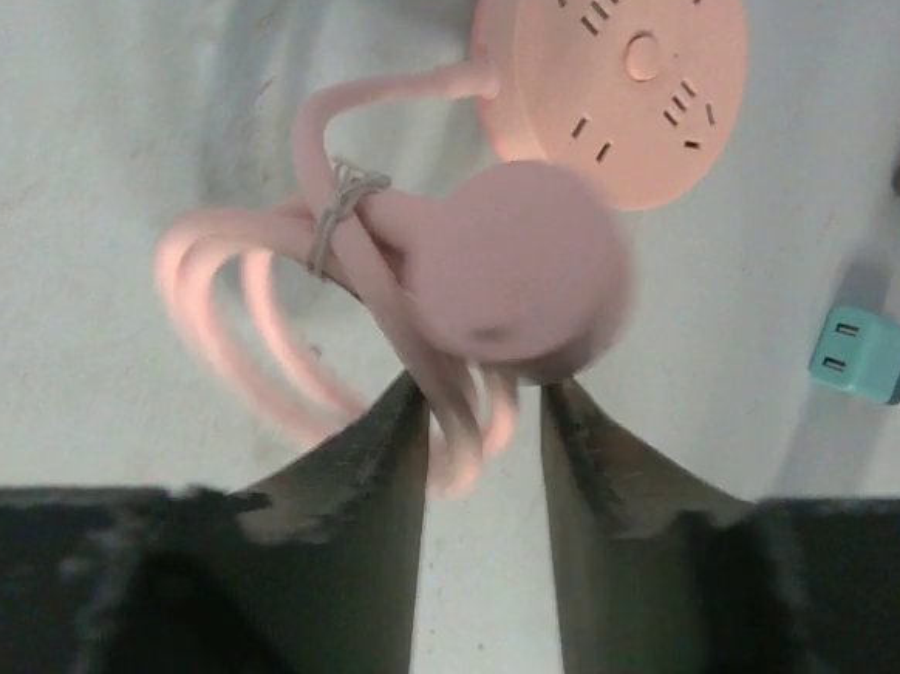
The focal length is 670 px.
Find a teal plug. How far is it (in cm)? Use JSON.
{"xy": [866, 350], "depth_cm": 31.8}
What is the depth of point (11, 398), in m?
0.187
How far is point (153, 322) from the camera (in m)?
0.200
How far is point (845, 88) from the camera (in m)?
0.309
